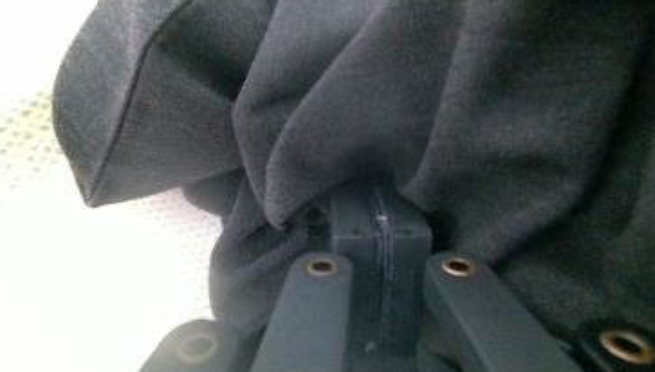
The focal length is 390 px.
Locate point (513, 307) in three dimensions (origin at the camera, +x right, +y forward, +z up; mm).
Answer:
(29, 60, -19)

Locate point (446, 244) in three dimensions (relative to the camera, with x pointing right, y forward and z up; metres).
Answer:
(0.027, 0.089, -0.013)

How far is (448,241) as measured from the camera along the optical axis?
88 mm

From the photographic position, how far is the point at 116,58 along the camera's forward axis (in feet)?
0.344

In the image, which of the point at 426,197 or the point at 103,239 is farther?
the point at 103,239

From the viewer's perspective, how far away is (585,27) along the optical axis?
6.5 centimetres

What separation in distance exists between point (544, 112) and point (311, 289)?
0.052 metres

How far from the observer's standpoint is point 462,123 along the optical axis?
0.075 metres

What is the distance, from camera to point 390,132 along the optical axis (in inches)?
3.53

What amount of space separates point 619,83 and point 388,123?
0.141 ft

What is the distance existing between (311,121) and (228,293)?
2.90 inches

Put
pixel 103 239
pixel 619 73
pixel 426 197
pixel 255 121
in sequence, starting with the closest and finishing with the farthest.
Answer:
pixel 619 73 < pixel 426 197 < pixel 255 121 < pixel 103 239

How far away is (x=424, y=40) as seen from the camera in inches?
2.98

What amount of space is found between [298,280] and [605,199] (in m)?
0.060

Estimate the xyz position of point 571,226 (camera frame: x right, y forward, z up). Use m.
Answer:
(0.048, 0.077, -0.008)

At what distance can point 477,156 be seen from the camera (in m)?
0.076

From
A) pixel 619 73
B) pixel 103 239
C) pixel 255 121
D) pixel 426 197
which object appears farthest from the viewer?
pixel 103 239

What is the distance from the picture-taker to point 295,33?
0.306 feet

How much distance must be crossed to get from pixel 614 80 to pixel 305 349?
6.7cm

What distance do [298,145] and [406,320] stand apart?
4.7cm

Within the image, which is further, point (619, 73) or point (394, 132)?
point (394, 132)

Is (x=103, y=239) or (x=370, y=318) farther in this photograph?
(x=103, y=239)

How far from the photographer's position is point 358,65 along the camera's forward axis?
82 mm
